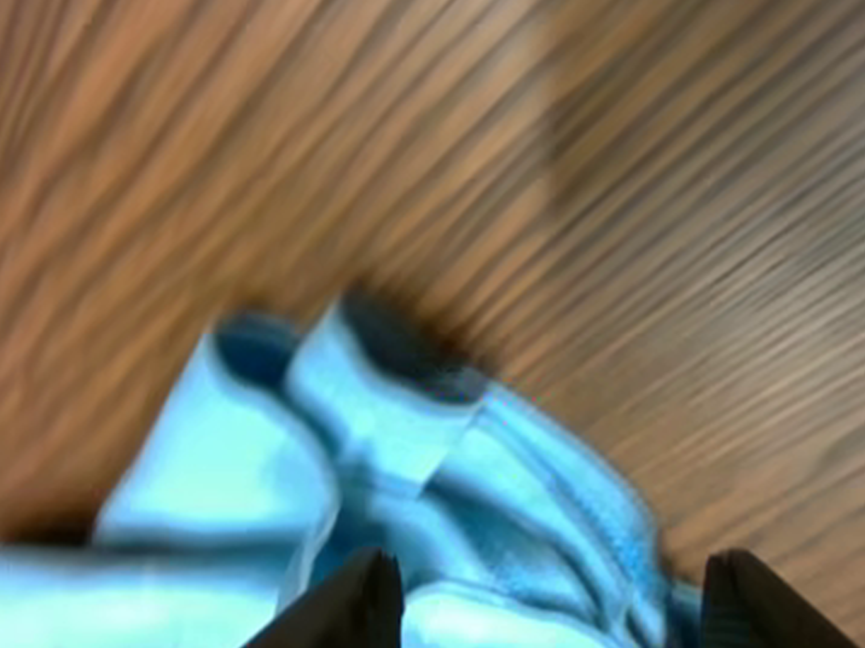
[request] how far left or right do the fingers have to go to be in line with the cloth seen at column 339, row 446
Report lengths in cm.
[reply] 4.7 left
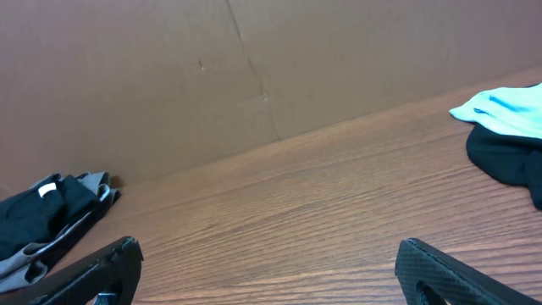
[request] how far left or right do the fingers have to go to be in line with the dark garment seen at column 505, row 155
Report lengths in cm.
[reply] 28.6 right
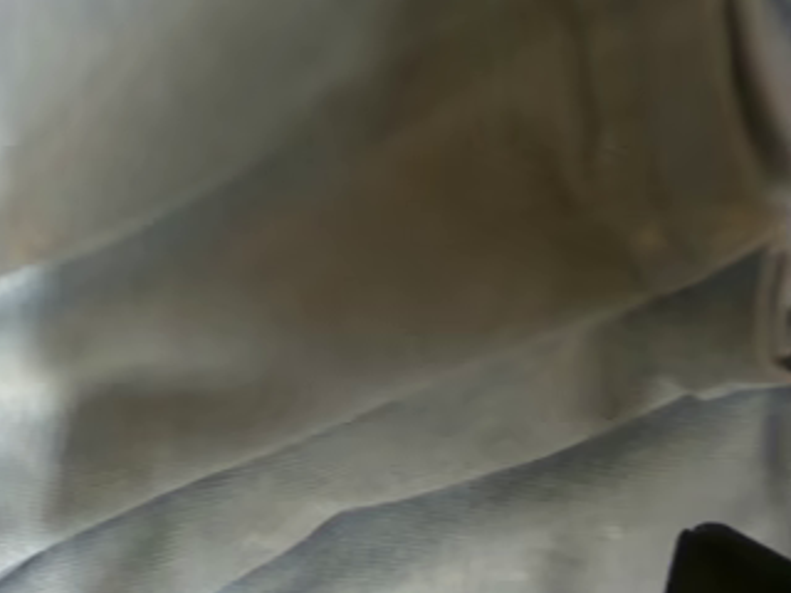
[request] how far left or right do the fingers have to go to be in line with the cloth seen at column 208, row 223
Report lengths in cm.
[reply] 1.4 left
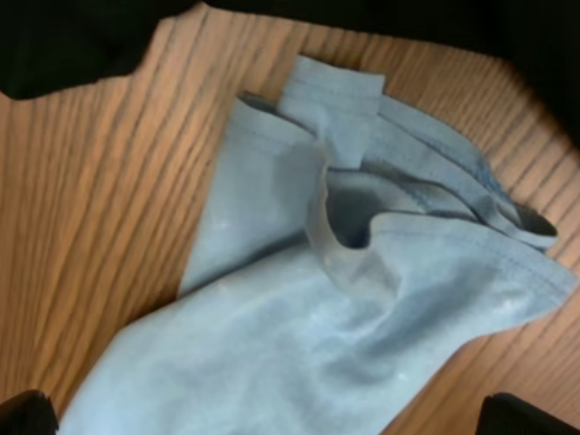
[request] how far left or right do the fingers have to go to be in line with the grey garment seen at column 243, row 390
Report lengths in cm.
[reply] 1.3 left
